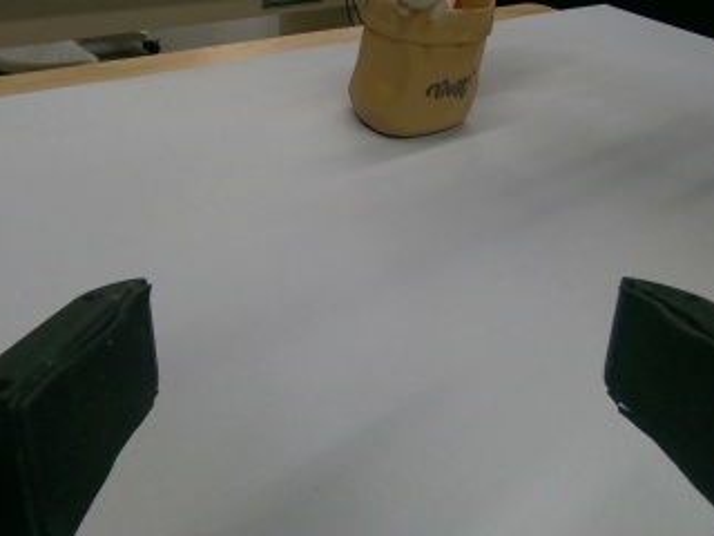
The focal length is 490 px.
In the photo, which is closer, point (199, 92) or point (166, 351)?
point (166, 351)

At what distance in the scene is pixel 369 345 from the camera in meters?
0.192

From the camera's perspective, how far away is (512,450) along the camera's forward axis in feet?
0.543

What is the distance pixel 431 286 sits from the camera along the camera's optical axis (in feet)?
0.720

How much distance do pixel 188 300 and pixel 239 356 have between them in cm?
3.7

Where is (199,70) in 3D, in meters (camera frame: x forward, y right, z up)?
(0.376, -0.125, 0.157)

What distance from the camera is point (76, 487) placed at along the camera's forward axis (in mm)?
63

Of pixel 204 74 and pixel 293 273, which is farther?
pixel 204 74

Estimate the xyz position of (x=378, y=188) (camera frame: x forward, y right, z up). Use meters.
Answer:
(0.274, 0.011, 0.045)

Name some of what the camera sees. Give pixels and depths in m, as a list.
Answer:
- cup (425, 68): 0.288 m

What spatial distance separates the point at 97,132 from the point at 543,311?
0.904ft

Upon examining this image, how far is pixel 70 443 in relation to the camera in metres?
0.062

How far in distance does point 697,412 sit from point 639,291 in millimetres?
20

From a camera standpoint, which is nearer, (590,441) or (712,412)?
(712,412)

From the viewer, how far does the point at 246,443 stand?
15.7 centimetres

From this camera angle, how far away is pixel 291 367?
180 millimetres

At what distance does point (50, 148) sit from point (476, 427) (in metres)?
0.275

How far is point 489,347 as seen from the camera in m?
0.198
